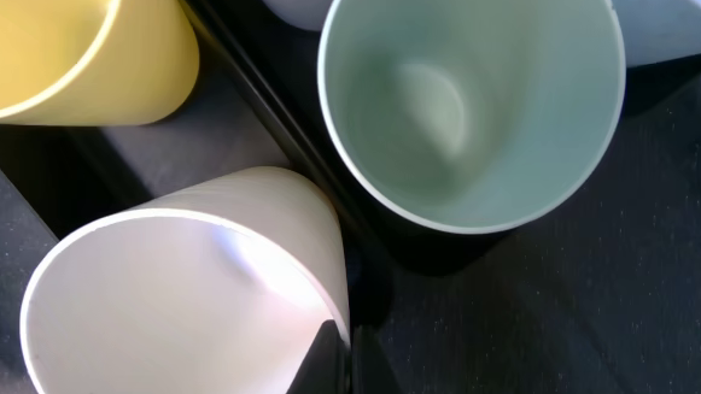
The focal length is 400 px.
How far apart are pixel <139, 157> and the pale green cup near <468, 95> in real space, point to point in inches? 5.5
Where along the depth axis is pixel <65, 48>, counting from the camera in inches? 5.9
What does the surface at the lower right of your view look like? A dark, speckled surface
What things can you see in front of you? Several pastel-coloured cups and a dark rack or tray
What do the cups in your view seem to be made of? Plastic
How far away from the viewer does the pale green cup near <468, 95> sit in inches? 6.0
From this vantage point, how far off is pixel <91, 336> in inches? 3.7
